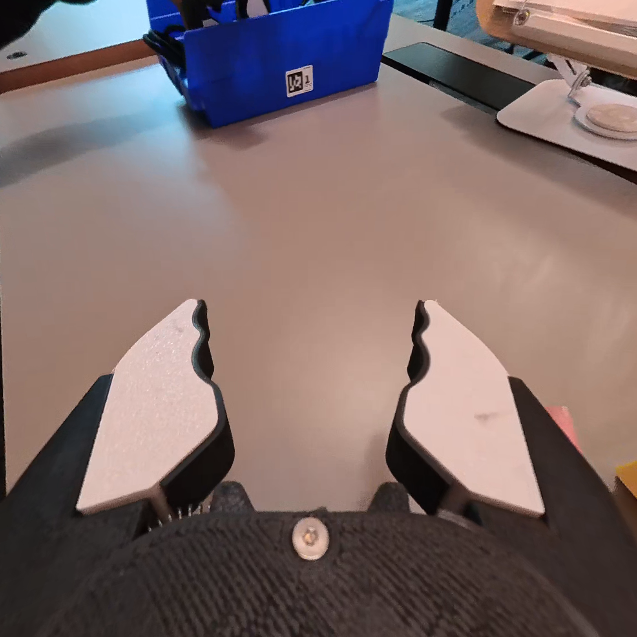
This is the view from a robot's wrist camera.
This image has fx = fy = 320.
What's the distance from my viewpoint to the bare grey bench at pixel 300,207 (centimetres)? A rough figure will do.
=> 33 cm.
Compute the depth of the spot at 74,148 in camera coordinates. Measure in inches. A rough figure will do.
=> 16 in.
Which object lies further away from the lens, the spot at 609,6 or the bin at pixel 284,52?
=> The bin at pixel 284,52.
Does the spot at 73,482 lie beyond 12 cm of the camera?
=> No.
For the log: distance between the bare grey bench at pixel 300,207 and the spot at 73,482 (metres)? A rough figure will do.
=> 0.31 m.
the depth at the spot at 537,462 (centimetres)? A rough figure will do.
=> 7 cm.
